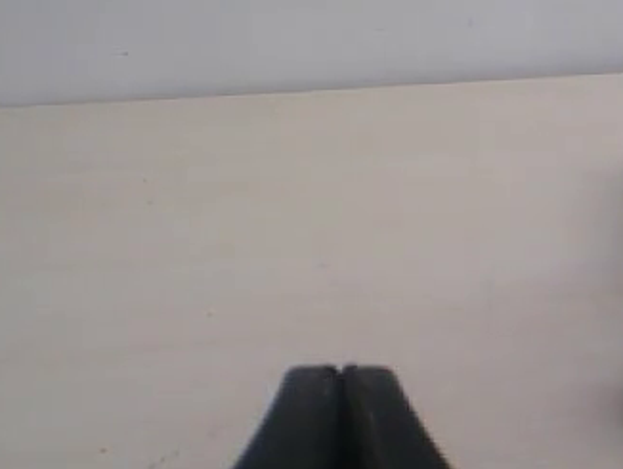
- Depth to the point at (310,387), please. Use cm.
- 10.9 centimetres
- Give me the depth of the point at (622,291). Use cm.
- 47.9 centimetres
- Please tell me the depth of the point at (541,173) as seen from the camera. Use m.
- 0.585 metres
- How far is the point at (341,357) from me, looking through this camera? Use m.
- 0.441 metres
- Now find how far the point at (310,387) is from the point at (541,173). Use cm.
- 50.1 centimetres
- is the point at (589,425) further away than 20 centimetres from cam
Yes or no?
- yes
